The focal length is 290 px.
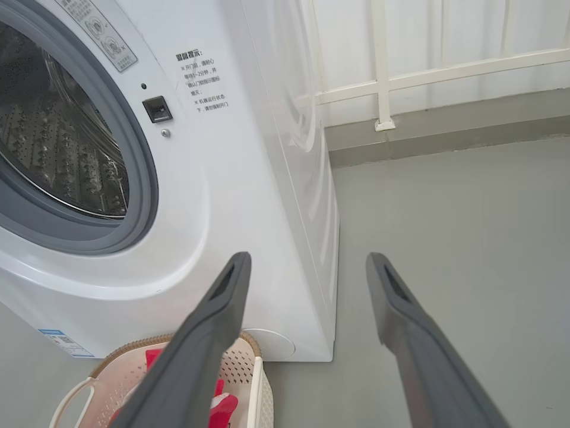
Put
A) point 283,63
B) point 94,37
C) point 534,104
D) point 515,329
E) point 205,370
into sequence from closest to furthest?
point 205,370
point 94,37
point 283,63
point 515,329
point 534,104

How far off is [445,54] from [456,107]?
0.723 ft

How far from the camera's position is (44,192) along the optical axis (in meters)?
0.495

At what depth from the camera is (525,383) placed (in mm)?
394

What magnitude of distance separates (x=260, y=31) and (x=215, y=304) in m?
0.291

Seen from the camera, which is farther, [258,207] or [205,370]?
[258,207]

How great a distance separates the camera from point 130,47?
0.855 ft

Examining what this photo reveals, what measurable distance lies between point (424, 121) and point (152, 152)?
3.522ft

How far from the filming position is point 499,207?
2.384ft

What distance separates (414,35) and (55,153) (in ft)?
3.685

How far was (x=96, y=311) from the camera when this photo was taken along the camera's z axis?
494mm

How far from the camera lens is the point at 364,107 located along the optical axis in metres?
1.193

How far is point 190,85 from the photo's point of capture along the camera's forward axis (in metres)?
0.253

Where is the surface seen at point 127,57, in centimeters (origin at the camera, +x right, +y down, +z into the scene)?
(-13.6, -13.5, 26.6)

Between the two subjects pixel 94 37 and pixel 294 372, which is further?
pixel 294 372

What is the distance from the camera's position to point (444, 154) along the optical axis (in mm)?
1014

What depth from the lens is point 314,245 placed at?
0.435 metres

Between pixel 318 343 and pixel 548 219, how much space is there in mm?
636

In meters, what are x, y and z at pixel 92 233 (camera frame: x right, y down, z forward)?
(-0.286, 0.029, 0.443)

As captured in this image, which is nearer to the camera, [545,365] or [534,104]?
[545,365]

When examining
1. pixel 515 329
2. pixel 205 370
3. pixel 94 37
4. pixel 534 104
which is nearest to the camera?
pixel 205 370

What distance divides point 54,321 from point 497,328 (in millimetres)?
817

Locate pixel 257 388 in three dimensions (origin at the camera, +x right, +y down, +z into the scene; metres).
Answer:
(-0.035, 0.217, 0.347)
